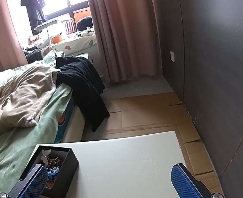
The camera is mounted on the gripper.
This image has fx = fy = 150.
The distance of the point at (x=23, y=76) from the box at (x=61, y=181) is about 834 millimeters.
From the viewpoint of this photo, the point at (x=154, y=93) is 1491 millimeters away.
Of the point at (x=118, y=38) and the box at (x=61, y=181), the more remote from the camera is the point at (x=118, y=38).
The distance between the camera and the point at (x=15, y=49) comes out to 1507 millimeters.
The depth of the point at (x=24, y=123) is 503 millimeters.
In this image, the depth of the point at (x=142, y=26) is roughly 1447 millimeters.
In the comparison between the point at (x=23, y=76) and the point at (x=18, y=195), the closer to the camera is the point at (x=18, y=195).
